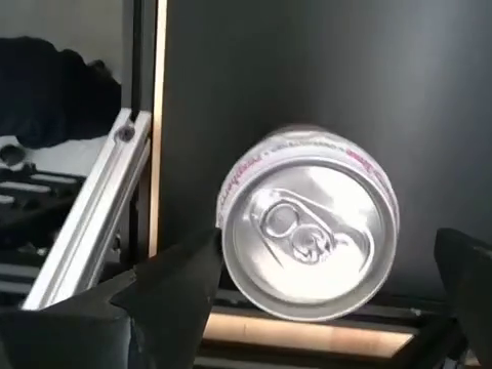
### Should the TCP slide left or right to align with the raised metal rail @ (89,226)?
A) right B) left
B

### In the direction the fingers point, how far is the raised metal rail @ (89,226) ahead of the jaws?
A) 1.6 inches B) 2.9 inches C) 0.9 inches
B

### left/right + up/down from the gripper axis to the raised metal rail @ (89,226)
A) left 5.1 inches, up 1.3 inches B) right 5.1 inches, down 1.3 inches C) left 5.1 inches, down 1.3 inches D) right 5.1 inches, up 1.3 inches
C

